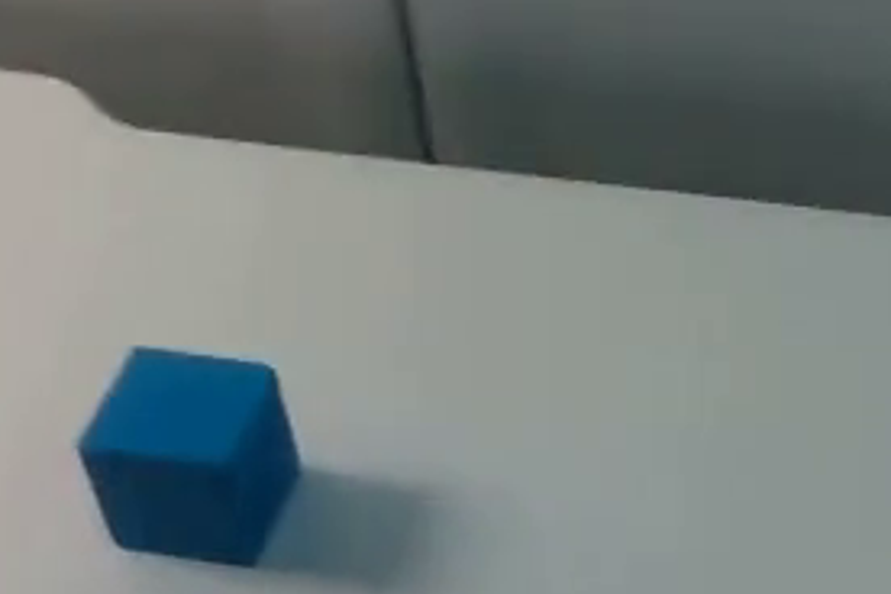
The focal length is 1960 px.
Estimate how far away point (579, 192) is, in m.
0.783
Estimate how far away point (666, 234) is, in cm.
76.4
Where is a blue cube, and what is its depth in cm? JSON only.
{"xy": [192, 453], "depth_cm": 62.0}
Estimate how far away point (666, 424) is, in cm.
69.1
